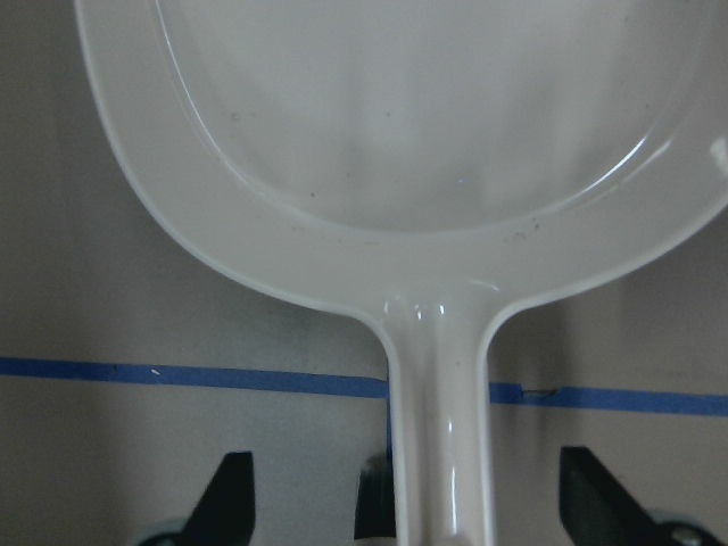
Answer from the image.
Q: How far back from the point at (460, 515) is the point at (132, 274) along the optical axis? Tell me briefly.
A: 6.8 centimetres behind.
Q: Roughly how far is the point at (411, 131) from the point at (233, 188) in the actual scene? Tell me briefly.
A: They're about 7.4 centimetres apart.
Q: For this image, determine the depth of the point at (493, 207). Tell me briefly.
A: I'd estimate 20.9 centimetres.
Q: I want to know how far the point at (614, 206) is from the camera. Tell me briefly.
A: Depth: 20.1 centimetres.
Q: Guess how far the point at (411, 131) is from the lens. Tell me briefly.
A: 20.7 centimetres, roughly.
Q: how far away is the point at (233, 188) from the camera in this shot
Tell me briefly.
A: Somewhere near 21.1 centimetres.
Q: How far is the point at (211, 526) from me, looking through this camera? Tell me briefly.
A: I'd estimate 10.5 centimetres.
